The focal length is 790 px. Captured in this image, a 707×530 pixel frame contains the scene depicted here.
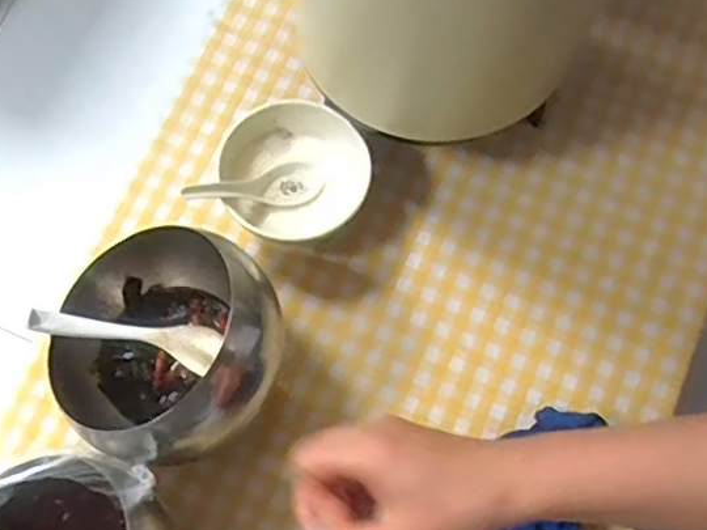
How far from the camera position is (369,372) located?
64.9cm

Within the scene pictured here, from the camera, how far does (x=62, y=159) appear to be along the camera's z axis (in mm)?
1560

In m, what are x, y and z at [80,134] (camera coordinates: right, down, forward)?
(-0.564, -0.270, 1.601)

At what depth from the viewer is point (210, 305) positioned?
2.121 feet

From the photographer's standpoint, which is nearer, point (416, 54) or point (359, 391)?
point (416, 54)

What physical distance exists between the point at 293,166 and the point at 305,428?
8.74 inches

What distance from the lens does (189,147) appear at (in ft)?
2.335

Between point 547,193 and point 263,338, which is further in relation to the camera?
point 547,193

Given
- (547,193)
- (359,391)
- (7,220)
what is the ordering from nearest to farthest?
(359,391) < (547,193) < (7,220)

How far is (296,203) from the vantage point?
65.9 cm

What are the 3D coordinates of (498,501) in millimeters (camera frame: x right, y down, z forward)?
(74, 122, 408)

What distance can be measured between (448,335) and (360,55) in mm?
236

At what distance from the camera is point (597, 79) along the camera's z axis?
2.488 ft

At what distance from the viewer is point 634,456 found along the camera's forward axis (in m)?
0.412

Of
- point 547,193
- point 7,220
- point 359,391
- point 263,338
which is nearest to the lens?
point 263,338

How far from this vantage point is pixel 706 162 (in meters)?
0.730

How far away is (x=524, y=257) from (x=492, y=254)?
27 mm

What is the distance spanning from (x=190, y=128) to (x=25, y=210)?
909 millimetres

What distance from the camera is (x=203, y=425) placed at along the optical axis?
0.543 meters

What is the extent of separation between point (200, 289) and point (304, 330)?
0.093m

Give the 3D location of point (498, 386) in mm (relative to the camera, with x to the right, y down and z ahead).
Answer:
(116, 100, 652)

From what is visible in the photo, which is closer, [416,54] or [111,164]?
[416,54]

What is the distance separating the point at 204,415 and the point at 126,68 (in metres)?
1.352
